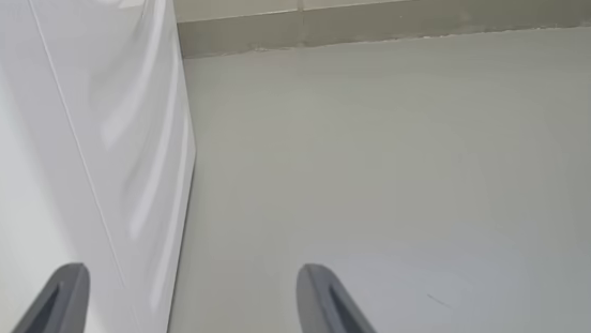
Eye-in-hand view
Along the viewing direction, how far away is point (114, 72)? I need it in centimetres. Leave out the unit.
36.3
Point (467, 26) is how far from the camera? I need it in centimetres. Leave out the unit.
95.4
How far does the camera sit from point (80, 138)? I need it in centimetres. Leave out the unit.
29.6
